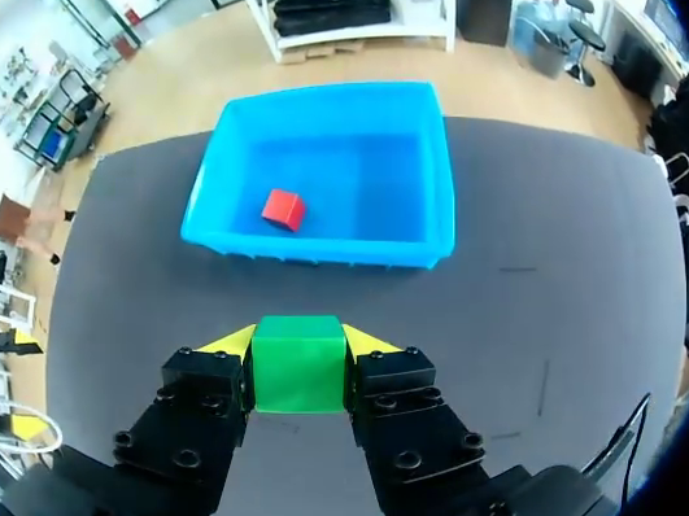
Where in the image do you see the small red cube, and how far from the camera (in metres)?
(283, 209), 0.249 metres

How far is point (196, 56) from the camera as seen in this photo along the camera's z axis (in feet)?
5.341

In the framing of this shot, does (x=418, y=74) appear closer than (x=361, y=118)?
No

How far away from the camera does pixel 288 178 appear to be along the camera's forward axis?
29.2 cm

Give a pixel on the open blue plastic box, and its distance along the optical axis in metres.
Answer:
[312,246], 0.194 metres

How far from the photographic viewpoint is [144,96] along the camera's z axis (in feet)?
5.360

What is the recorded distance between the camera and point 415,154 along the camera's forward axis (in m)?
0.274

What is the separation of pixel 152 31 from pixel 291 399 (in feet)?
13.802

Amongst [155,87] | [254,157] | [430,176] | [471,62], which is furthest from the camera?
[155,87]

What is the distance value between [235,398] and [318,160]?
26.8cm

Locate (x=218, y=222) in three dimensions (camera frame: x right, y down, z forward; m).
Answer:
(-0.129, -0.036, 0.261)

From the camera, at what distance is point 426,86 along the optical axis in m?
0.214

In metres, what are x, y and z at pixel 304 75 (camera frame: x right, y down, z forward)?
(-0.204, -1.046, 1.320)

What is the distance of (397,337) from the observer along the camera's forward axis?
0.234 m

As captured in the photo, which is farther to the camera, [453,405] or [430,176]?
[430,176]

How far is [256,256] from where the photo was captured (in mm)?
271

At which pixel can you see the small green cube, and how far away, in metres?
[299,366], 0.092 metres

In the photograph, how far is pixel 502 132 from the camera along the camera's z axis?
10.51 inches

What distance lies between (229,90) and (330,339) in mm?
1850

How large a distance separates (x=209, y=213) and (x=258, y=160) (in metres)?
0.100
